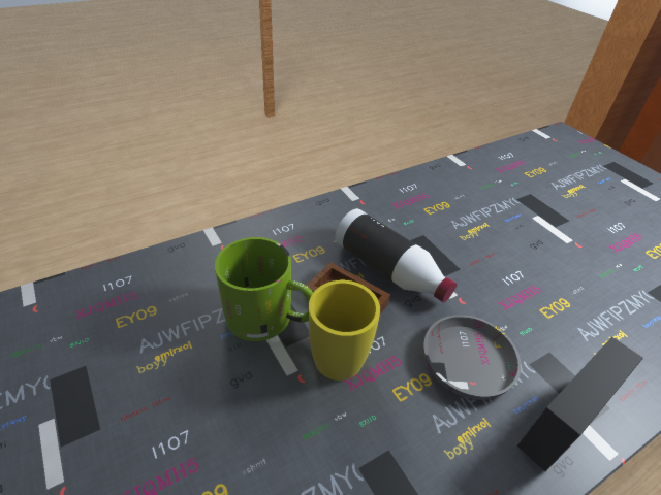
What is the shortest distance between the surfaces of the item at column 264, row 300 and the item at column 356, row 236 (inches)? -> around 4.4 inches
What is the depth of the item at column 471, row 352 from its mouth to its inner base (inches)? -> around 0.5 inches
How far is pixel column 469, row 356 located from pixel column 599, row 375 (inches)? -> around 5.3 inches
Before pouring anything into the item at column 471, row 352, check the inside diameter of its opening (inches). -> around 4.0 inches
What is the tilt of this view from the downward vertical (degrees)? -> around 47°
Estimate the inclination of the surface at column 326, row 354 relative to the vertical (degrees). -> around 3°
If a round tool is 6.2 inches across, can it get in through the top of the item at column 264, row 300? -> no
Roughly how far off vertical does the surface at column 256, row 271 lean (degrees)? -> around 1°
